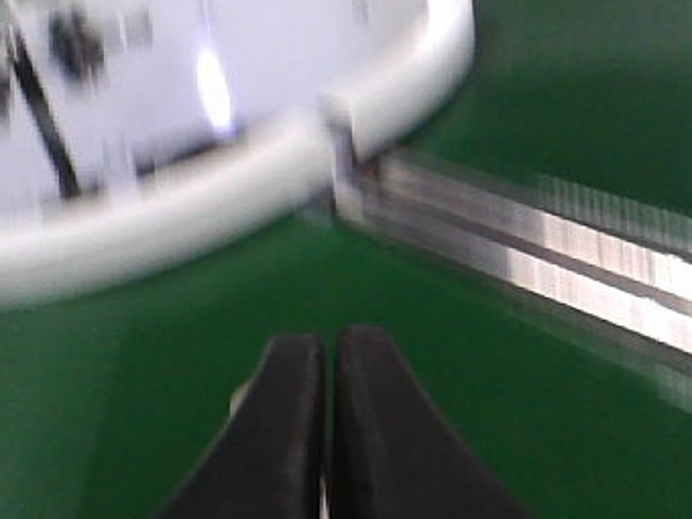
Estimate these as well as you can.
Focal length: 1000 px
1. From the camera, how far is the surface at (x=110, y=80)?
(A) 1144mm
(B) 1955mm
(A)
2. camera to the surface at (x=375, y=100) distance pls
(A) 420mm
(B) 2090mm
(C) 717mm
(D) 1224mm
(C)
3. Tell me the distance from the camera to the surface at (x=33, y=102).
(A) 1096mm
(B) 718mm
(A)
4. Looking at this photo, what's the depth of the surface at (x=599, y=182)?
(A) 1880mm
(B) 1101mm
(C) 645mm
(C)
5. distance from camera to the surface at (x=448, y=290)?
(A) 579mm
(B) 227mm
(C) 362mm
(A)
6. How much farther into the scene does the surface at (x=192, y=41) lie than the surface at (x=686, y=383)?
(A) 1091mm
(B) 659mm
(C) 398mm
(B)
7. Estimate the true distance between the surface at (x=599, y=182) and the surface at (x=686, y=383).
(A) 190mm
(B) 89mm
(A)
